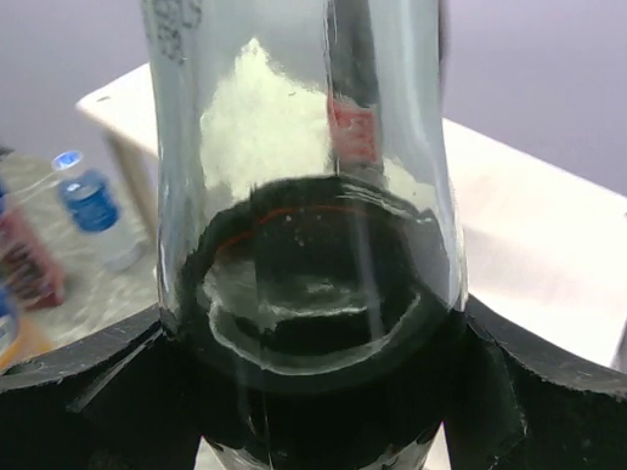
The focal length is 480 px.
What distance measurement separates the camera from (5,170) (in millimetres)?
917

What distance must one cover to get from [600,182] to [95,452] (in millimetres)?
620

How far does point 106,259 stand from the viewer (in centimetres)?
74.7

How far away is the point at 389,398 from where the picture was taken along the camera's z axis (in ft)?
0.291

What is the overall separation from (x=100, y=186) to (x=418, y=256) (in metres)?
0.657

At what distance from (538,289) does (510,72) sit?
28.2 cm

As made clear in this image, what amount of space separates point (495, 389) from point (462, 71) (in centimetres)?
50.9

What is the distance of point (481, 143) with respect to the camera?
1.415ft

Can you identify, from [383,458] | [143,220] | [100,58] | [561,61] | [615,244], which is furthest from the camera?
[100,58]

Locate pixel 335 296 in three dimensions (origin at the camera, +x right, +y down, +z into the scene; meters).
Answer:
(0.004, 0.011, 0.082)

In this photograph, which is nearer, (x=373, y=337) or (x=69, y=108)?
(x=373, y=337)

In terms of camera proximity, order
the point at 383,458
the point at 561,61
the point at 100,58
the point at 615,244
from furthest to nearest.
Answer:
the point at 100,58 > the point at 561,61 > the point at 615,244 > the point at 383,458

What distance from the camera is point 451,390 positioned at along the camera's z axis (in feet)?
0.354

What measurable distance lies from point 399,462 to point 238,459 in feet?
0.110

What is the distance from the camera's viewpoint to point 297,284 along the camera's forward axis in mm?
82

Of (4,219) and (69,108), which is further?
(69,108)

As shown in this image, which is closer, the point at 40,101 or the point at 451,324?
the point at 451,324

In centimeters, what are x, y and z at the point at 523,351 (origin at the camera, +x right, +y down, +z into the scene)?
(3.6, 2.0, 8.1)

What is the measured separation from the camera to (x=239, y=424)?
93 millimetres

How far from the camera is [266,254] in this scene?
82 millimetres

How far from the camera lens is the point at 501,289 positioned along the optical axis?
331 mm

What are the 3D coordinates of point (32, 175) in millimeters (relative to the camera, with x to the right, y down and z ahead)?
(-519, -111, 907)

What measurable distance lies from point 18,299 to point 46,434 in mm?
737
